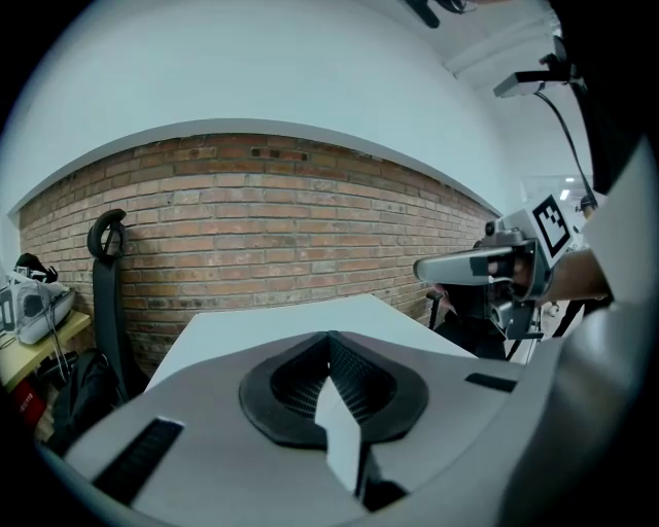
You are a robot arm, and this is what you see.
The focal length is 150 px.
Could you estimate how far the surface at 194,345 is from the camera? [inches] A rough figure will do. 13 in
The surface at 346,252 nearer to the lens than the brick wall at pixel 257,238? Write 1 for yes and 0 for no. 0
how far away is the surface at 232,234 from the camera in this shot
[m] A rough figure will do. 0.51 m
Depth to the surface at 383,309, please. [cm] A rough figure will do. 60 cm
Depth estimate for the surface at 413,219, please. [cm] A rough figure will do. 81 cm
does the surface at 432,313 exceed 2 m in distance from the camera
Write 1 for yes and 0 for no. 0
